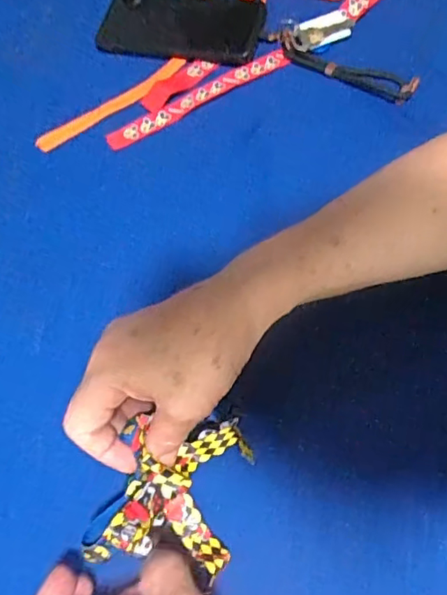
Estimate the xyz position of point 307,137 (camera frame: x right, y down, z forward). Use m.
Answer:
(0.085, -0.156, 0.516)

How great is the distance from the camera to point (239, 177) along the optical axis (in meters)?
0.542

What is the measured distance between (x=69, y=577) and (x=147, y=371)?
14.2 centimetres

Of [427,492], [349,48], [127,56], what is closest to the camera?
[427,492]

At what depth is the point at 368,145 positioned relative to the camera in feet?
1.673

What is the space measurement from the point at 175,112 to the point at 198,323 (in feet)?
0.973

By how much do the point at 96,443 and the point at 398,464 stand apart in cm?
22.3

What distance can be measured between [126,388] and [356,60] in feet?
1.280

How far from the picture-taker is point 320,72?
51.7cm

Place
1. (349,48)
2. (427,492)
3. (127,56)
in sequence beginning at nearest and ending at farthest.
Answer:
1. (427,492)
2. (349,48)
3. (127,56)

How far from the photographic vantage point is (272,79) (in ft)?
1.741

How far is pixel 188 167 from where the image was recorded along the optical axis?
538mm

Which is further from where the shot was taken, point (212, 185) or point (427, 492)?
point (212, 185)

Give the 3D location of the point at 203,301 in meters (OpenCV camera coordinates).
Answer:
(-0.009, 0.003, 0.313)

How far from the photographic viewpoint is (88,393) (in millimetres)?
322

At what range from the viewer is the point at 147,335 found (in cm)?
31.5

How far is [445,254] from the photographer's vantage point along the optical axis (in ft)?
1.127

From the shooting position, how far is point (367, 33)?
21.12 inches

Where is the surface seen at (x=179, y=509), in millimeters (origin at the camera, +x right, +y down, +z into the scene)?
(-27, 141, 357)

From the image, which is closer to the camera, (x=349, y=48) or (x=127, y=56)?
(x=349, y=48)

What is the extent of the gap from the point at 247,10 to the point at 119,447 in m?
0.443

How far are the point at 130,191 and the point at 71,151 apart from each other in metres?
0.062

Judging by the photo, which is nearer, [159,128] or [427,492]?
[427,492]
